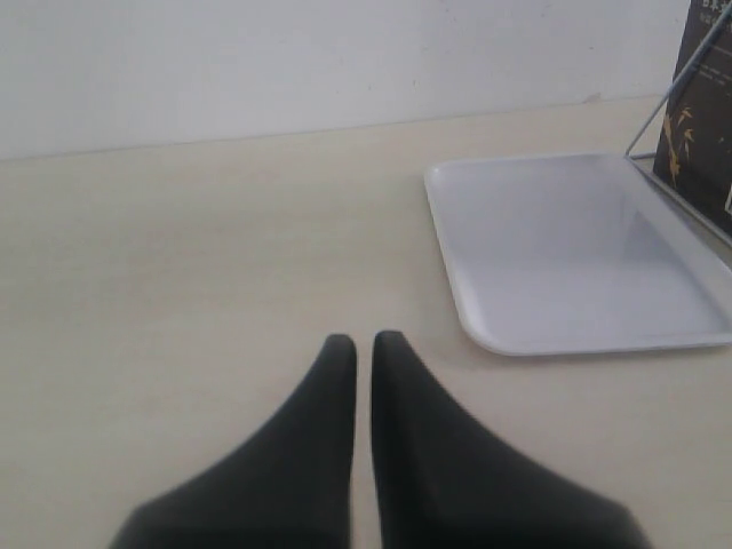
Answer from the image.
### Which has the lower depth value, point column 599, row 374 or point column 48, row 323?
point column 599, row 374

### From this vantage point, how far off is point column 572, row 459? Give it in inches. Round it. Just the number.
12

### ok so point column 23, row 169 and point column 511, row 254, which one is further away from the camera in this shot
point column 23, row 169

